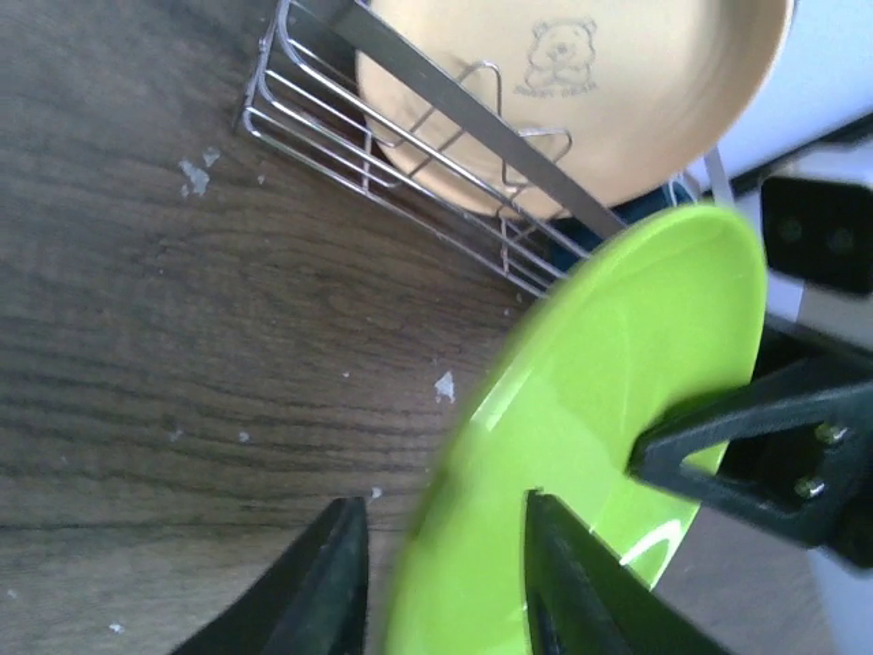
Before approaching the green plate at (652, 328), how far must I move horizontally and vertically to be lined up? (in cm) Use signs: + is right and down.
+5.7, -1.1
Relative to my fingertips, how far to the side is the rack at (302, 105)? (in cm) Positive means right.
-7.8
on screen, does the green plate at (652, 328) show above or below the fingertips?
Above
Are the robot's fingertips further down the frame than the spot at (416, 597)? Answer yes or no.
No
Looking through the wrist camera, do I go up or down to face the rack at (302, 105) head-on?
up
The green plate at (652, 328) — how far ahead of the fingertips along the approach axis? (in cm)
6.2
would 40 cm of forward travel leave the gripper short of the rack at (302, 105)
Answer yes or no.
No
